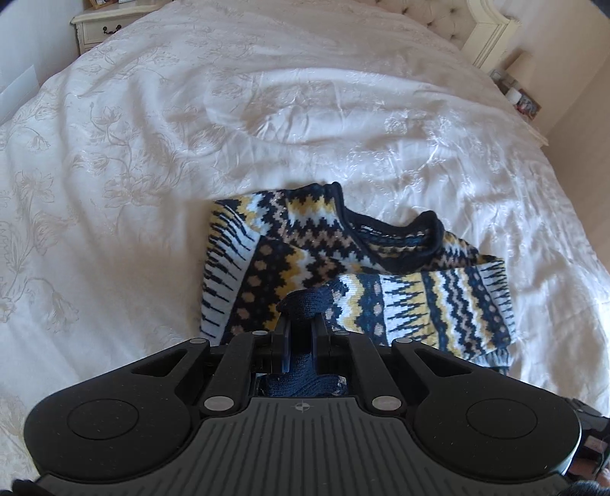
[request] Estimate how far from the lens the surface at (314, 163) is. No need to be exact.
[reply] It's roughly 37 cm from the lens.
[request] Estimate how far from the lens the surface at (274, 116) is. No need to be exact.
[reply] It's roughly 39 cm from the lens.
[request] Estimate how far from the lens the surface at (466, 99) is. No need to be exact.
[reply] It's roughly 78 cm from the lens.
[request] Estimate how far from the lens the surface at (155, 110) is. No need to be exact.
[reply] It's roughly 36 cm from the lens.
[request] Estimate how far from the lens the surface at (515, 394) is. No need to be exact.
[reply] It's roughly 5 cm from the lens.
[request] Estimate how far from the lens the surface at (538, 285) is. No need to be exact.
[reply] It's roughly 41 cm from the lens.
